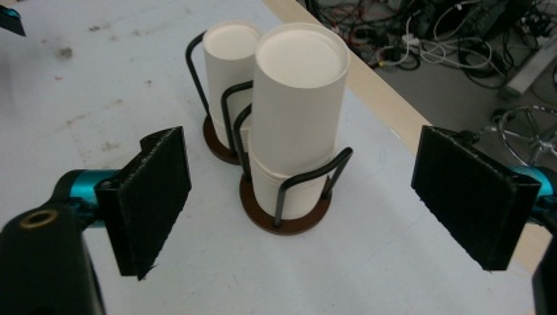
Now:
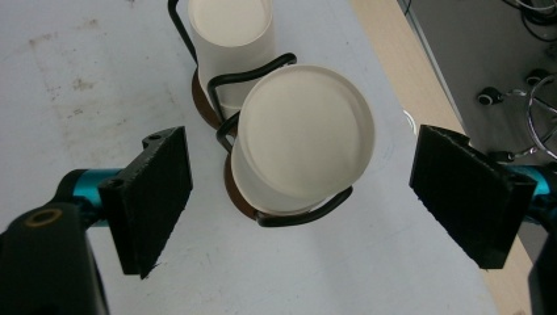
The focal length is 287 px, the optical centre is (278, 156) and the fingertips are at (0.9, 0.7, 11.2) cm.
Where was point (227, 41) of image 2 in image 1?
[233, 56]
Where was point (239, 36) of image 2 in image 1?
[240, 53]
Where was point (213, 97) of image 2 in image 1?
[224, 110]
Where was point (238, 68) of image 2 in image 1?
[242, 80]
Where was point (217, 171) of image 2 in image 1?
[233, 197]
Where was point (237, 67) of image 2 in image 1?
[241, 79]
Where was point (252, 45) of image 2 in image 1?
[251, 58]
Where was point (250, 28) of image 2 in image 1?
[247, 48]
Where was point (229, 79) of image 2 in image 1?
[236, 88]
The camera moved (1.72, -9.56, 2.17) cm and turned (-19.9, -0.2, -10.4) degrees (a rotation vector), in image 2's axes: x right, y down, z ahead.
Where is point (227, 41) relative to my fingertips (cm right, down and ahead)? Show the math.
Match in image 1: (233, 56)
Lens distortion: small
With the camera's turn undone = (233, 56) rotated by (19.9, 0.2, 10.4) degrees = (258, -85)
Parallax in y = -85 - 41 = -126 px
Pixels from centre = -85 - 156 = -241 px
Depth = (focal length · move down - pixels from centre · move ahead) / parallax = (287 · (-9.56) - (-241) · 2.17) / (-126) = (-2743.72 - (-522.97)) / (-126) = -2220.75 / (-126) = 17.6 cm
Right of the camera ≈ -3.1 cm
Down from the camera ≈ -7.2 cm
From the fingertips = (right, down, depth) - fingertips = (-3.1, -7.2, 17.6) - (0.9, 0.7, 11.2) = (-4.0, -7.9, 6.4) cm
Between the fingers? no
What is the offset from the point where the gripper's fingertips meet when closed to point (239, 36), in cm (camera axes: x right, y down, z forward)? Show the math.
Match in image 1: (240, 53)
Lens distortion: small
With the camera's turn undone = (240, 53) rotated by (19.9, 0.2, 10.4) degrees = (267, -88)
Parallax in y = -88 - 36 = -124 px
Pixels from centre = -88 - 156 = -244 px
Depth = (focal length · move down - pixels from centre · move ahead) / parallax = (287 · (-9.56) - (-244) · 2.17) / (-124) = (-2743.72 - (-529.48)) / (-124) = -2214.24 / (-124) = 17.9 cm
Right of the camera ≈ -2.4 cm
Down from the camera ≈ -7.6 cm
From the fingertips = (right, down, depth) - fingertips = (-2.4, -7.6, 17.9) - (0.9, 0.7, 11.2) = (-3.3, -8.3, 6.7) cm
Between the fingers? no
